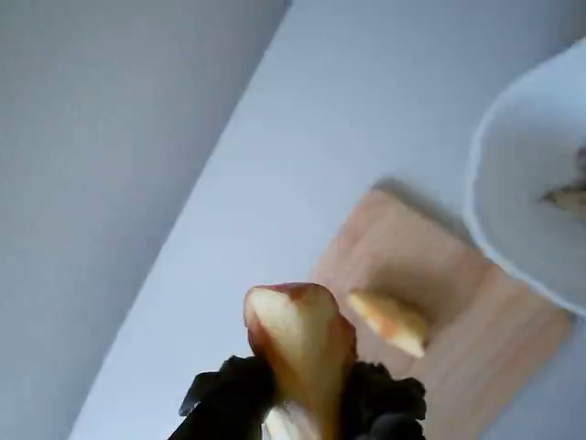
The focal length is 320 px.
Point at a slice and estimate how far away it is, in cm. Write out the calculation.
Pixel: (391, 318)
Opposite edges: (380, 336), (398, 301)
Apparent size = √((398 - 380)² + (336 - 301)²) = 39 px
Real size ≈ 2.7 cm
Distance = focal length · real size / apparent size = 320 · 2.7 / 39 = 22.2 cm
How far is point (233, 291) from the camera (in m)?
0.34
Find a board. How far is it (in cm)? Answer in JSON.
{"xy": [495, 330], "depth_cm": 19.9}
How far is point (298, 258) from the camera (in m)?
0.29
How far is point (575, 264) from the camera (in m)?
0.18
